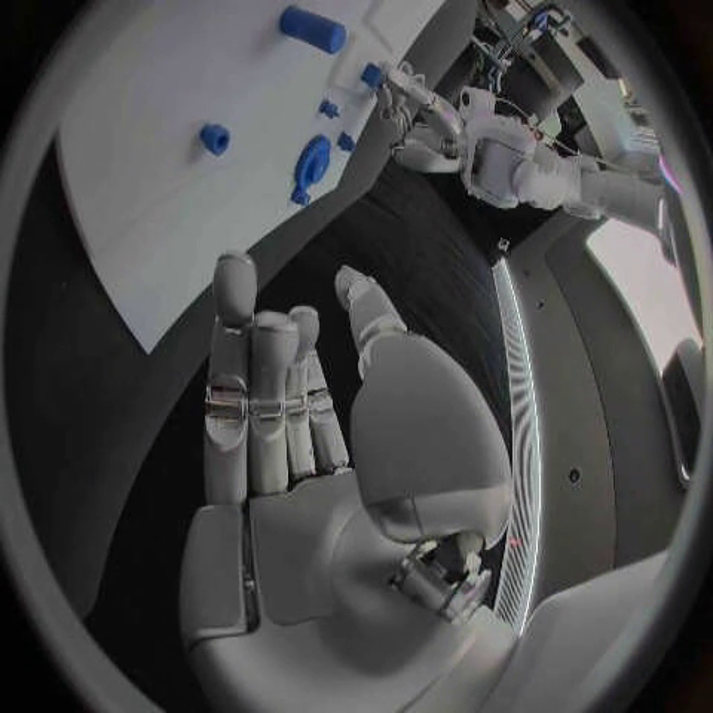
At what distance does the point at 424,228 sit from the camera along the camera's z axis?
1481mm

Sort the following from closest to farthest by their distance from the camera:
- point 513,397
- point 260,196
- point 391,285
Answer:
point 260,196 < point 391,285 < point 513,397

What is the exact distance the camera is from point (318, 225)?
0.440m

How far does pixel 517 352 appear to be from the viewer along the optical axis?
1.401 meters

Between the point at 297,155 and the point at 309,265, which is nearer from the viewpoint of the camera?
the point at 297,155

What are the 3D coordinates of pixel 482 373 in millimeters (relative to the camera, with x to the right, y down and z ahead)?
(845, 89, 1124)

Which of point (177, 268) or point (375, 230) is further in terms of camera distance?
point (375, 230)

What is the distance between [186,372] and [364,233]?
0.994 meters

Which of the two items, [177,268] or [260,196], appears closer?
[177,268]

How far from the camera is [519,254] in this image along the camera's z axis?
2115 mm

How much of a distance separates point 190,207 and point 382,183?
1.741 m

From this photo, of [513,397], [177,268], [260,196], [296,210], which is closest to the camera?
[177,268]

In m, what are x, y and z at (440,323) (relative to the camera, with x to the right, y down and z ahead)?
(0.505, -0.150, 1.057)

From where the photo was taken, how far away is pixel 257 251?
25.1 cm

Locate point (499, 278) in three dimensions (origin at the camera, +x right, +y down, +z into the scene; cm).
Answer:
(203.1, -85.0, 220.4)

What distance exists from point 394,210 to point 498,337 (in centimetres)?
126.6

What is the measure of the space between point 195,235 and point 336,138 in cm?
22.1

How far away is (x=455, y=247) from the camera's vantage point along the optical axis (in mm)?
1739

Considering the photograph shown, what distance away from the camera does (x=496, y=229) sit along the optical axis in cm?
232.5

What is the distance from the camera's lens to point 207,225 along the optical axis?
4.93 inches

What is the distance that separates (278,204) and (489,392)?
4.476 feet

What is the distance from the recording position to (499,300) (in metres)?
1.965

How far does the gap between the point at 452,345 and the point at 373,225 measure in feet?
2.369
